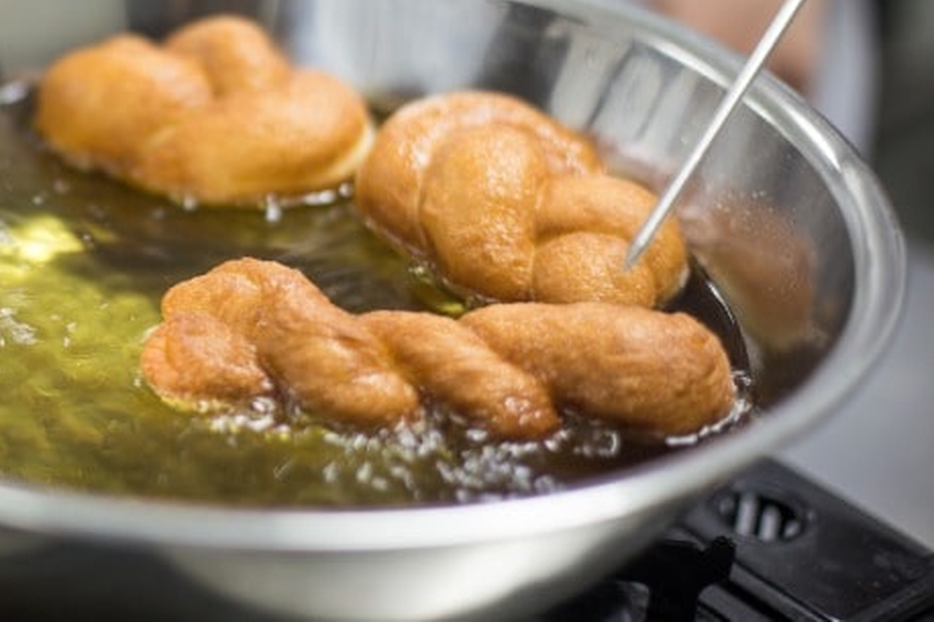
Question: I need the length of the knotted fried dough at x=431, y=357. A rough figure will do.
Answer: It comes to about 15 cm.

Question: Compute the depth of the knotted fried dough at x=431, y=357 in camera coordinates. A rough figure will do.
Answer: Its depth is about 60 cm.

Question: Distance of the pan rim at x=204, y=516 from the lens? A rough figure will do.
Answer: It's roughly 48 cm from the lens.

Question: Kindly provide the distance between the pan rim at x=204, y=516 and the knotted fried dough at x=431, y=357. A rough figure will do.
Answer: ~13 cm

